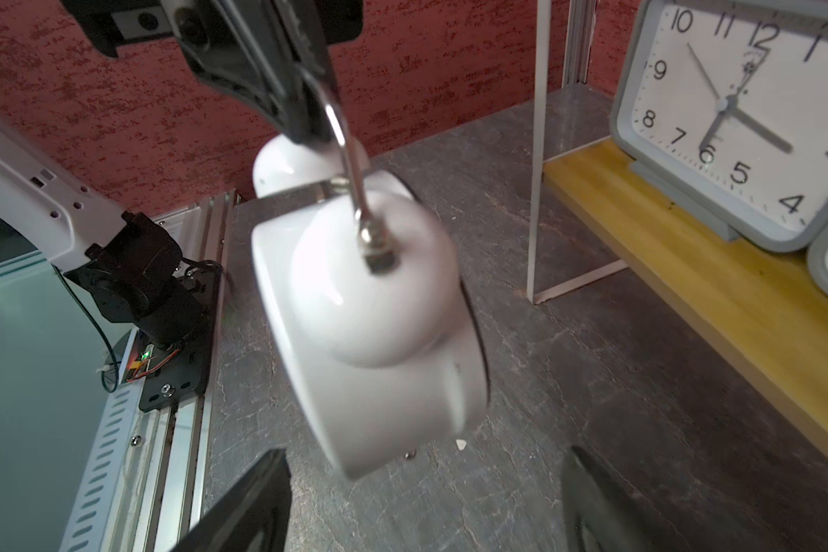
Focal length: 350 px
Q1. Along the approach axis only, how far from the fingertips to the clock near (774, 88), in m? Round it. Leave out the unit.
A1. 0.13

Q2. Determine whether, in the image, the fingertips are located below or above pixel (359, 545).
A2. above

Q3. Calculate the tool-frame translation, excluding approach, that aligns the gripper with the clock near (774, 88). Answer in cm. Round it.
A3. right by 17, up by 8

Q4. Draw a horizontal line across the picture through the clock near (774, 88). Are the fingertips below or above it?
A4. below

